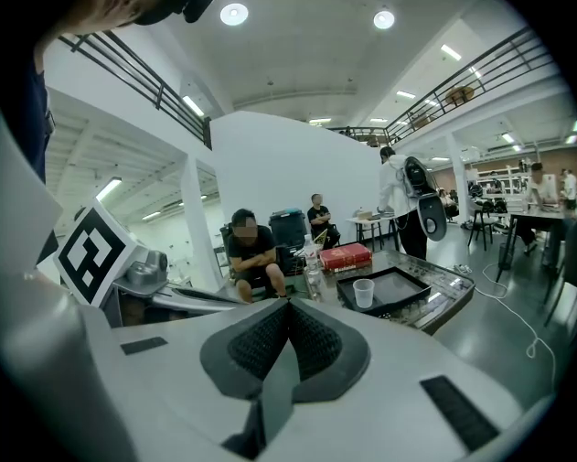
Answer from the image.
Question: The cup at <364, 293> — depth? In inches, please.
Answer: 14.7 inches.

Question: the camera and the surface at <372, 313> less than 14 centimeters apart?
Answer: No.

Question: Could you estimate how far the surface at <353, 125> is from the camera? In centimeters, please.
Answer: 458.7 centimeters.

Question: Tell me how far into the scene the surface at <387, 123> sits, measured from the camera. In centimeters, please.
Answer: 401.2 centimeters.

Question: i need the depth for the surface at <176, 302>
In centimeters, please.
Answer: 8.7 centimeters.

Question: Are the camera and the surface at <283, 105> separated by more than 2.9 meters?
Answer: Yes.

